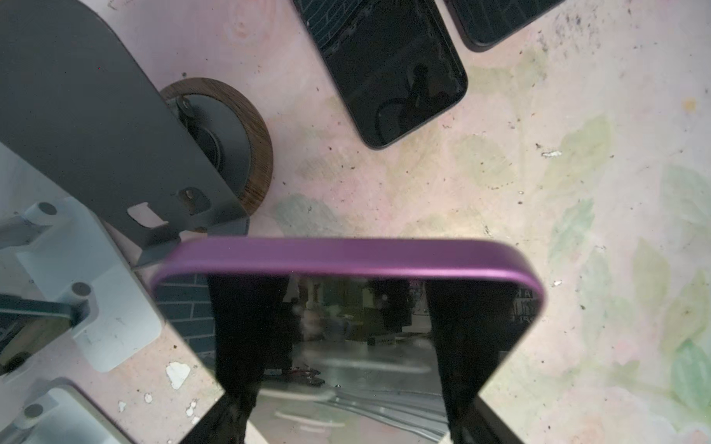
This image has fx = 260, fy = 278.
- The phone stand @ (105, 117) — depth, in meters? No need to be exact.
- About 0.09 m.
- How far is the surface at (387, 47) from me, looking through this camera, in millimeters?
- About 162 mm.
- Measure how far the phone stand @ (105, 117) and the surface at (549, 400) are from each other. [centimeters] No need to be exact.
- About 28 cm.
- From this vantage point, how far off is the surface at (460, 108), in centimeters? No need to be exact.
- About 17 cm.
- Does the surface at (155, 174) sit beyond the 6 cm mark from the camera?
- Yes.
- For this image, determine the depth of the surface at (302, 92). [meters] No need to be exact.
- About 0.17 m.
